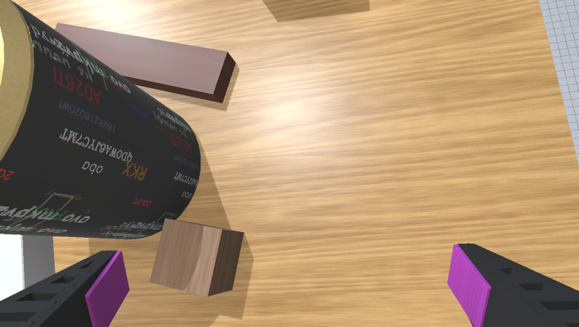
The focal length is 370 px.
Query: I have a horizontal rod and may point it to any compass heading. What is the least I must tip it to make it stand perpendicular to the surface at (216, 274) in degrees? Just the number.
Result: 0
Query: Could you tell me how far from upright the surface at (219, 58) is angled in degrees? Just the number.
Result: 90
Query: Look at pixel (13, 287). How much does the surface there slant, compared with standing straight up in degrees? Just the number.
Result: 90
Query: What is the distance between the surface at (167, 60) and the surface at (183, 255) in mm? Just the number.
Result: 107
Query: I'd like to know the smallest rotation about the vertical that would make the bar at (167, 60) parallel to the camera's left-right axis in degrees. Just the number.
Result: 17
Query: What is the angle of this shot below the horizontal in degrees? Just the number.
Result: 72
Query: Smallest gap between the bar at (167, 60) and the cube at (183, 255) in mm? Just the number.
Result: 66
